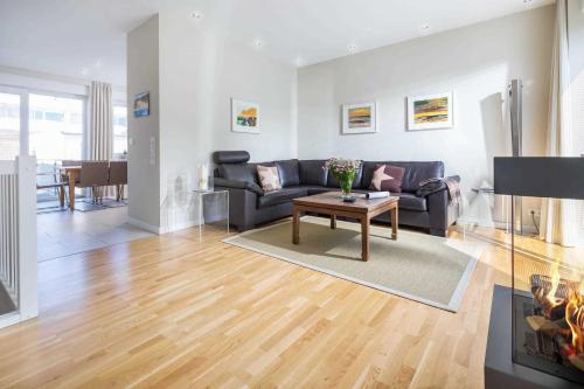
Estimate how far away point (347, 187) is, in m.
3.158
